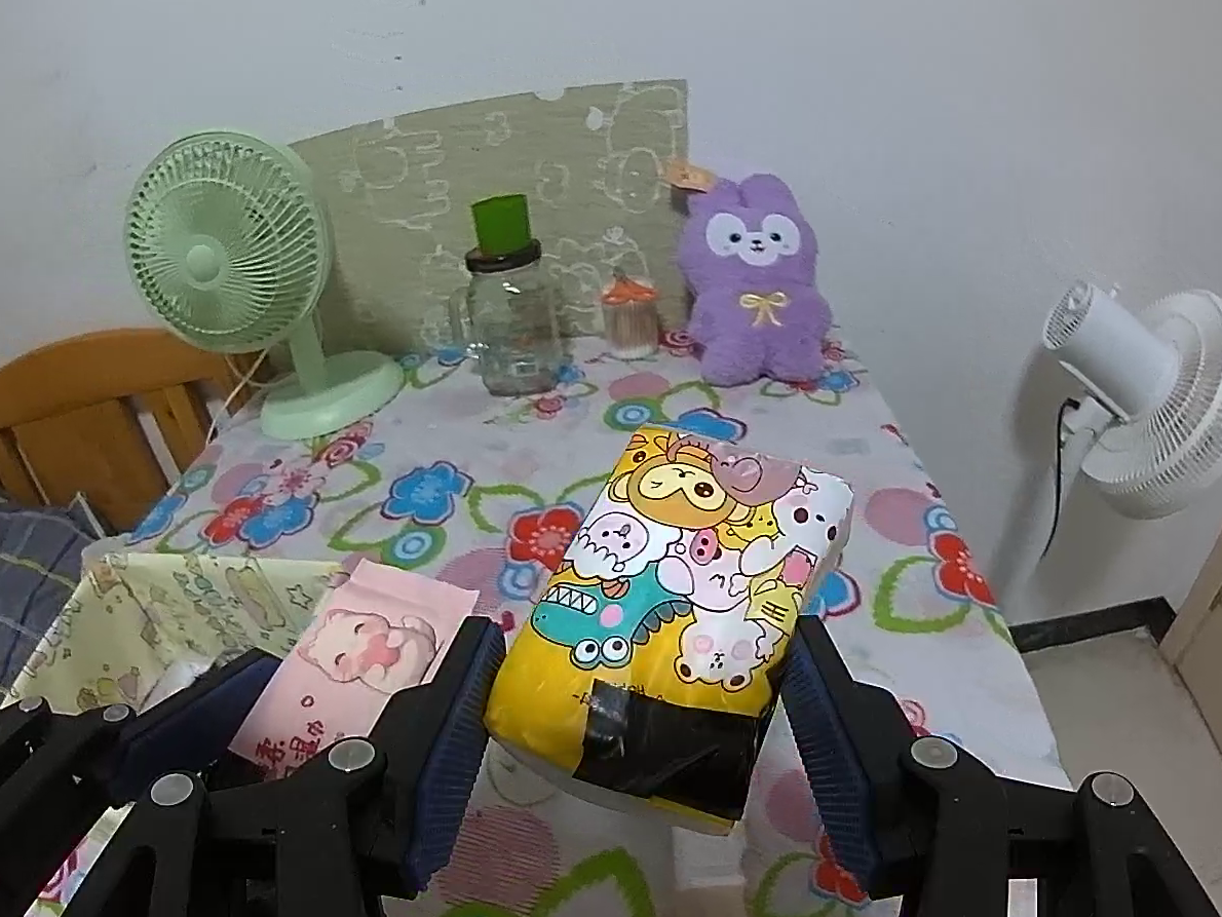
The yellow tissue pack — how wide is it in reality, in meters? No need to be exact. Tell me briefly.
Roughly 0.05 metres.

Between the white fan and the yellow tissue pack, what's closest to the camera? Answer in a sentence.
The yellow tissue pack is nearer the lens.

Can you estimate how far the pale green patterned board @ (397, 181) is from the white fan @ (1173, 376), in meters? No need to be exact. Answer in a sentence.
My estimate is 0.88 metres.

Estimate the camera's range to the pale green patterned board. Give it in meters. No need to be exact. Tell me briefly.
Looks like 0.61 metres.

